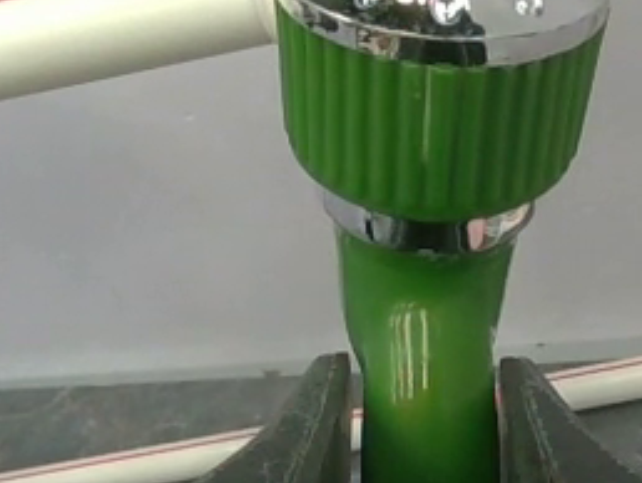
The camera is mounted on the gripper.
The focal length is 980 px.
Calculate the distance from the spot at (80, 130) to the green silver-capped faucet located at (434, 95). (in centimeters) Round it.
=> 57 cm
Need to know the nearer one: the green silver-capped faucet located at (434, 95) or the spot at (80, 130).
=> The green silver-capped faucet located at (434, 95)
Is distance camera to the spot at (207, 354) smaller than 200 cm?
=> Yes
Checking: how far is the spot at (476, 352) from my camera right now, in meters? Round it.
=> 0.12 m
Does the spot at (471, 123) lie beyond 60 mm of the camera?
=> Yes
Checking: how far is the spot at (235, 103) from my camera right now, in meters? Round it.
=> 0.60 m
